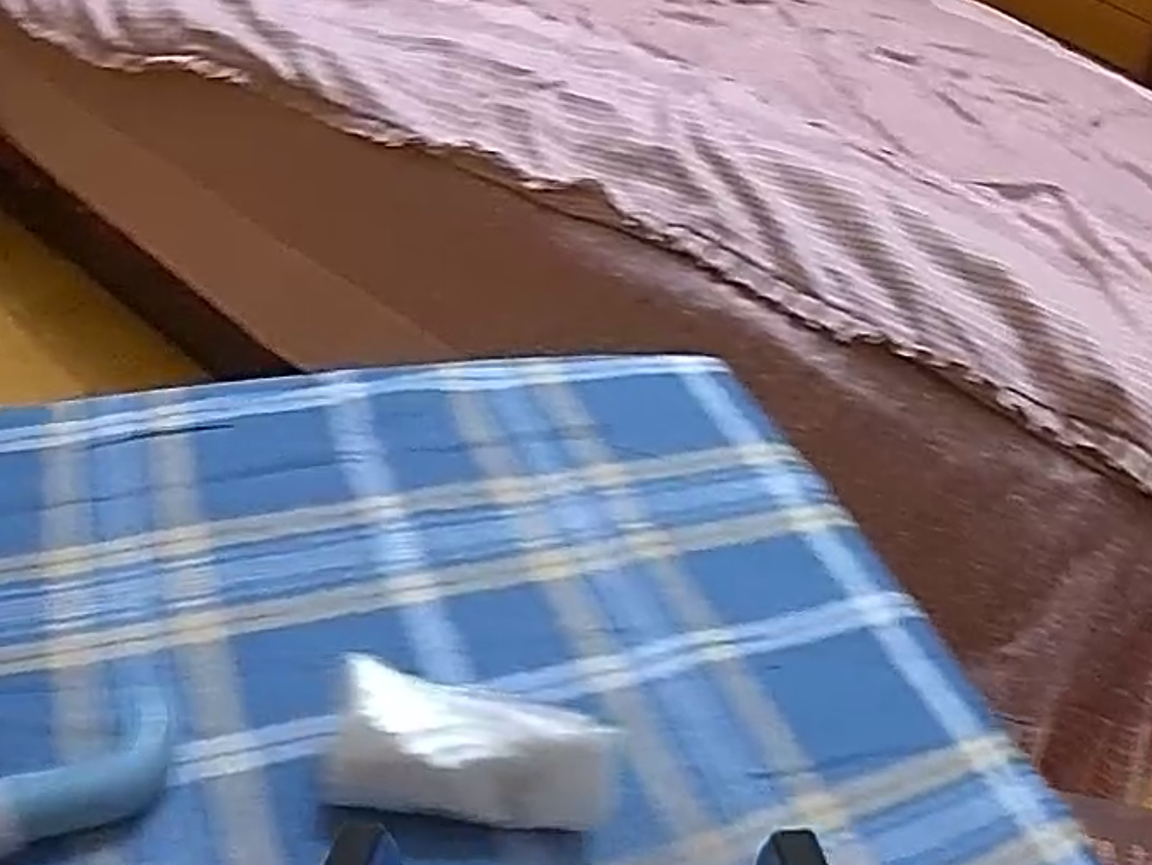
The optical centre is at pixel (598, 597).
Prompt: What is the position of the light blue tube in cm, measured from the camera along the axes x forward, y left, z up?
Response: 22.8, 12.9, -5.1

Prompt: What are the coordinates, in cm, of the white crumpled tissue in a camera-centered frame with axes x forward, y left, z up?
Response: 25.3, 3.0, -4.3

